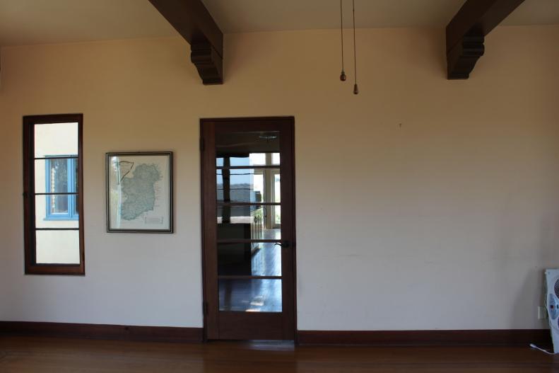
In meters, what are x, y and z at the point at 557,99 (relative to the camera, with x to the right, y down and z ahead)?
(2.51, -0.79, 2.73)

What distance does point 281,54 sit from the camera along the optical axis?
2.85 meters

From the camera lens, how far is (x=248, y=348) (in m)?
2.78

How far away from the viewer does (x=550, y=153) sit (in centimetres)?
272

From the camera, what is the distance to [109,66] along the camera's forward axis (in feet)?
9.77

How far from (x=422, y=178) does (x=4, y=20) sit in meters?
3.95

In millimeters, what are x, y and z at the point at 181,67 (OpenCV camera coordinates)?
(-941, -1146, 2914)

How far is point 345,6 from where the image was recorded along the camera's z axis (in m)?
2.46

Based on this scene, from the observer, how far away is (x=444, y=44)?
2.78 metres

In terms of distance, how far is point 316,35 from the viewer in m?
2.82

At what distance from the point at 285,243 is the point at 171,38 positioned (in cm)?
226

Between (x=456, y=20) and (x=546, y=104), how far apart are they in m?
1.14

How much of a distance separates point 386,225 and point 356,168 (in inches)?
23.6

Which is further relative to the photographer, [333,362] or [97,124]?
[97,124]

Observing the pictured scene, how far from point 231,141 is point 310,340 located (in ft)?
6.60

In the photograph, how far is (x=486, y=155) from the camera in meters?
2.75

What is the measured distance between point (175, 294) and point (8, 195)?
1.99 m

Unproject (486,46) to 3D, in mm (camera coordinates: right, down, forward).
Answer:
(1887, -1275, 2752)

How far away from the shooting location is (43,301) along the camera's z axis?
9.96 ft
